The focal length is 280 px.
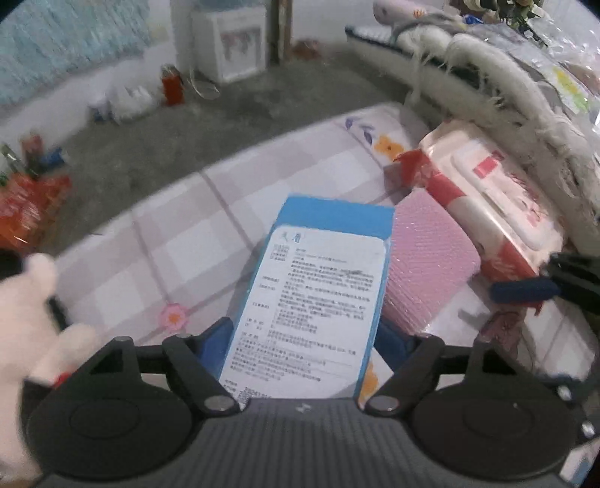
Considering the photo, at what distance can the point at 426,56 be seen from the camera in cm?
24.4

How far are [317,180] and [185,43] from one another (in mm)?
1337

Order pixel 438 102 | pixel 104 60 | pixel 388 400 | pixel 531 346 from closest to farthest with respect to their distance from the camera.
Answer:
pixel 388 400
pixel 531 346
pixel 438 102
pixel 104 60

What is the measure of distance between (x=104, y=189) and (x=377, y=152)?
1.04m

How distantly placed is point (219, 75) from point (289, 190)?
1.24 m

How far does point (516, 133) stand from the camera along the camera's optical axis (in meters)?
0.18

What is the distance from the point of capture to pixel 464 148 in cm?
21.1

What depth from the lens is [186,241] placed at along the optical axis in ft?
0.69

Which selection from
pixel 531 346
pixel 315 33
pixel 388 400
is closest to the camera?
pixel 388 400

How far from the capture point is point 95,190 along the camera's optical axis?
87.2cm

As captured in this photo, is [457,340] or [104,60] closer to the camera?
[457,340]

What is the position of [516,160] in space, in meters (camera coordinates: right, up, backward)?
(0.206, 0.089, -0.197)

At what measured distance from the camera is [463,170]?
0.658 feet

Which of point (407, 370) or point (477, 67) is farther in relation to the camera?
point (477, 67)

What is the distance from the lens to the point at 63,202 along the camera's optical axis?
82.5cm

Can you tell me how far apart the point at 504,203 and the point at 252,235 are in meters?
0.21

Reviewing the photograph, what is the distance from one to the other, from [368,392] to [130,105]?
57.53 inches

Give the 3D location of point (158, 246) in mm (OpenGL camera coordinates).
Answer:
(-115, 6, -209)

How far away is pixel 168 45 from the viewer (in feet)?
3.10

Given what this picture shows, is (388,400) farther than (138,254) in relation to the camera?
No

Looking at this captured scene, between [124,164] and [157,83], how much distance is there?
0.51 m

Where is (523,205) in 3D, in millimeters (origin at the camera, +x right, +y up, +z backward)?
(198, 43, -188)

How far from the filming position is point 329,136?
0.868 feet
